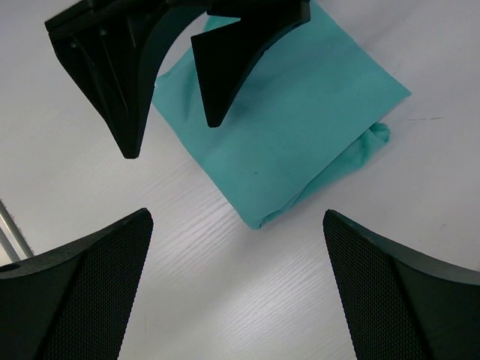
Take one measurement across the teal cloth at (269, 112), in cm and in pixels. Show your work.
Actual span: about 19.8 cm
Endpoints: (201, 167), (356, 43)
Span in pixels = sqrt((356 - 201)^2 + (167 - 43)^2) = 198 px
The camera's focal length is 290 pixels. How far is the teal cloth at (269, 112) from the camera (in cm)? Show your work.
Depth = focal length * actual span / span in pixels = 290 * 19.8 / 198 = 29.0 cm
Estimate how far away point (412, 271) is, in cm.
7.3
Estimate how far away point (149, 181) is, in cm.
33.0
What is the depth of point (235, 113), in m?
0.292
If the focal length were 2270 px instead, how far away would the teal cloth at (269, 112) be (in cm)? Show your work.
Depth = focal length * actual span / span in pixels = 2270 * 19.8 / 198 = 227.0 cm
